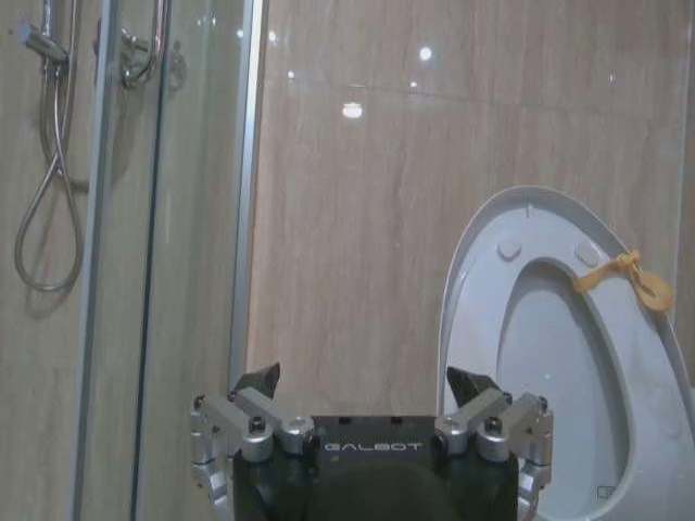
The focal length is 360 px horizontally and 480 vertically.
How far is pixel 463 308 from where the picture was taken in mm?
576

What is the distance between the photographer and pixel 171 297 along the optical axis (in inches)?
21.59

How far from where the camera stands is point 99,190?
0.410 metres

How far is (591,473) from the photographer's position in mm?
558

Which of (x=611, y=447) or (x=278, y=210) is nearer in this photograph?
(x=611, y=447)

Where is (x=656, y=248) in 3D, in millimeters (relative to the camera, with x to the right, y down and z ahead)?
(767, -30, 861)

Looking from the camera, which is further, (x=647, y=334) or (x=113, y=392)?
(x=647, y=334)

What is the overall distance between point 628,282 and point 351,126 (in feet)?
2.042

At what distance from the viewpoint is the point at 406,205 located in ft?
2.876

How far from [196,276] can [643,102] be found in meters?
1.098

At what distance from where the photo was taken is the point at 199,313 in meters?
0.673

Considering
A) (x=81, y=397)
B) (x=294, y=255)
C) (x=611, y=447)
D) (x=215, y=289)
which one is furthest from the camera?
(x=294, y=255)

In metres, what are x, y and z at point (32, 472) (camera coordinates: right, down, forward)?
(-0.716, 0.355, 0.799)

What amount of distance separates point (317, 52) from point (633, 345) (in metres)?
0.809

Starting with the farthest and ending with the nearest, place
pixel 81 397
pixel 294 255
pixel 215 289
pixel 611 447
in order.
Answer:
pixel 294 255, pixel 215 289, pixel 611 447, pixel 81 397

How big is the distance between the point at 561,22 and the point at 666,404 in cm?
72.1

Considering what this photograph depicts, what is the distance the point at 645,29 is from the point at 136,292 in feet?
3.952

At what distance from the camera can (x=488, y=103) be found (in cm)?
88.4

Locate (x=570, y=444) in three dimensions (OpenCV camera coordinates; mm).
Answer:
(365, 222, 570)

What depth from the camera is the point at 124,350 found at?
0.439 meters

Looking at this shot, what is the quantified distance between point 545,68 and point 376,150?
458 millimetres

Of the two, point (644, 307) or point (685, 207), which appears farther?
point (685, 207)

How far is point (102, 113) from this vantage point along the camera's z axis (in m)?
0.433
